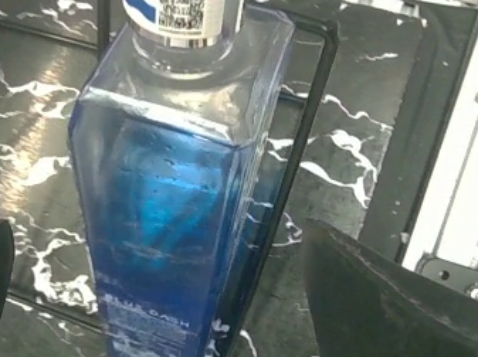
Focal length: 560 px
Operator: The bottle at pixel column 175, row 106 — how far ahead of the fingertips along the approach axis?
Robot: Estimated 2.9 cm.
